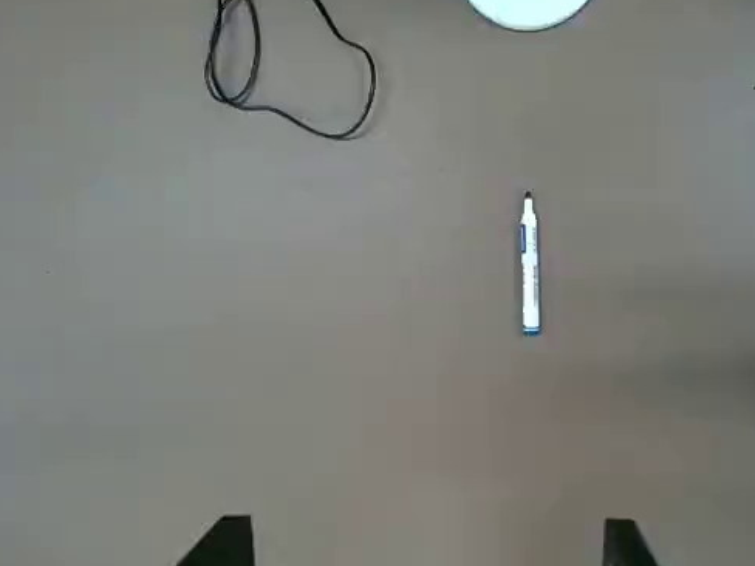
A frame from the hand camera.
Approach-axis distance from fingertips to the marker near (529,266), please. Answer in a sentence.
The marker near (529,266) lies ahead of the gripper tips, along the gripper axis, by 43.3 cm.

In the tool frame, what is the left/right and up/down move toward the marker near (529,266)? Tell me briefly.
Shift 6.4 cm to the right and 6.0 cm up.

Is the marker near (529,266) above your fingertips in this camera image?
Yes.

